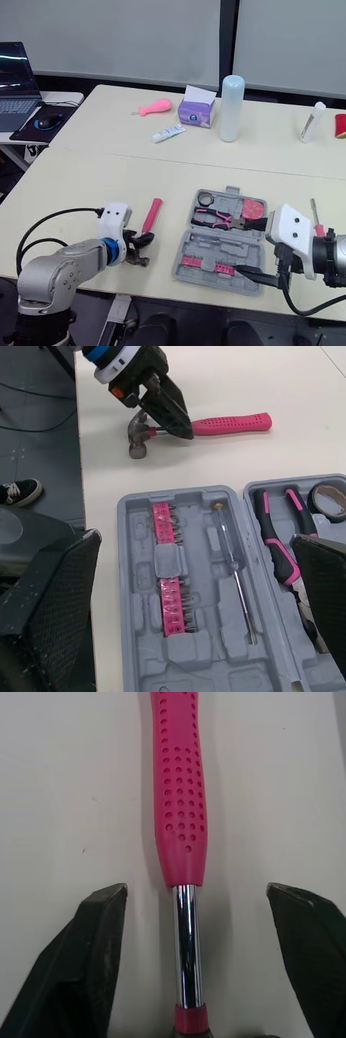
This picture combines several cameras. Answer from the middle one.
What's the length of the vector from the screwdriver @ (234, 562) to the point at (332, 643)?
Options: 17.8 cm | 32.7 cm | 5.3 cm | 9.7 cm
17.8 cm
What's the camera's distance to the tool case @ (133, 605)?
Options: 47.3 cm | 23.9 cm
23.9 cm
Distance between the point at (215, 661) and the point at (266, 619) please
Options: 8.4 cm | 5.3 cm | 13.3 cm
5.3 cm
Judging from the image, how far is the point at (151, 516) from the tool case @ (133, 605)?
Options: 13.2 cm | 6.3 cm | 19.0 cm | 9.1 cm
9.1 cm
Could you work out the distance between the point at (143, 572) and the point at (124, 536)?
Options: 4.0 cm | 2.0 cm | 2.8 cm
4.0 cm
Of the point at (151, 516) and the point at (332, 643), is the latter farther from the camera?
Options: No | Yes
No
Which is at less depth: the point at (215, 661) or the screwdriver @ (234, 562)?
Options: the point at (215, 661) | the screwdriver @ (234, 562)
the point at (215, 661)
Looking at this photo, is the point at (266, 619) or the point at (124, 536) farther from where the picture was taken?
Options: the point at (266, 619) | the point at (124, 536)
the point at (124, 536)
